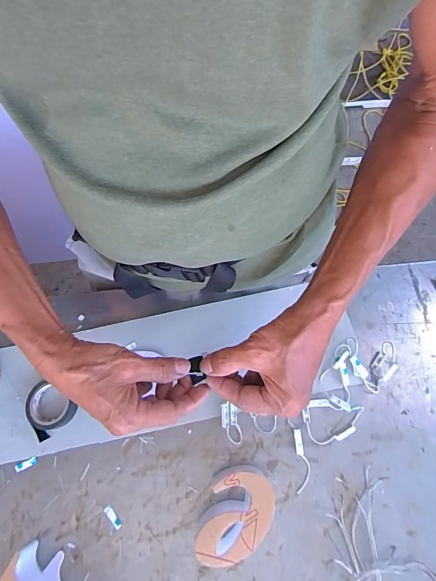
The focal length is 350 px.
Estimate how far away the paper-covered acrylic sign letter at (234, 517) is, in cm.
36.8
